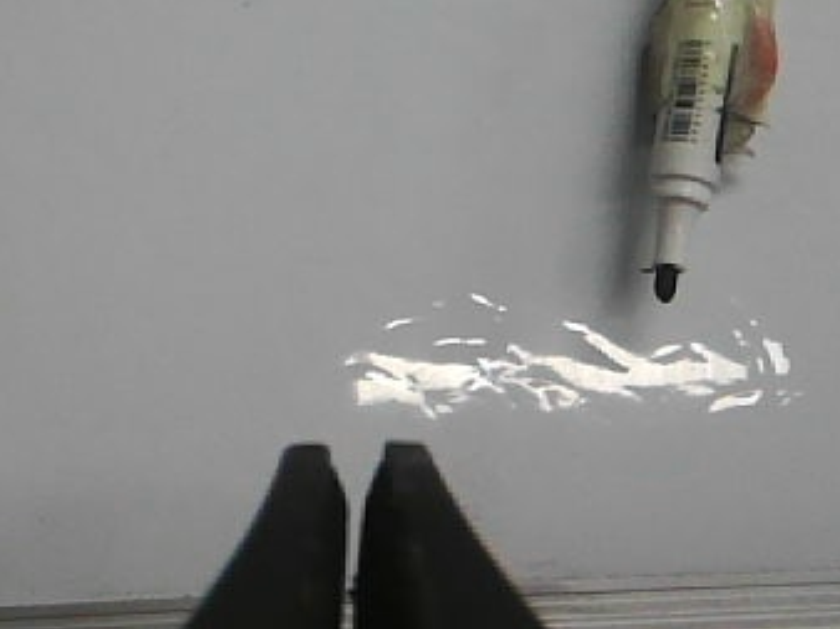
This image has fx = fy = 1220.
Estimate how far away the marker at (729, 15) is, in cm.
29.4
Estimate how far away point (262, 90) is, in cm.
28.7
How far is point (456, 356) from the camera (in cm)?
27.8
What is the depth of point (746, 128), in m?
0.283
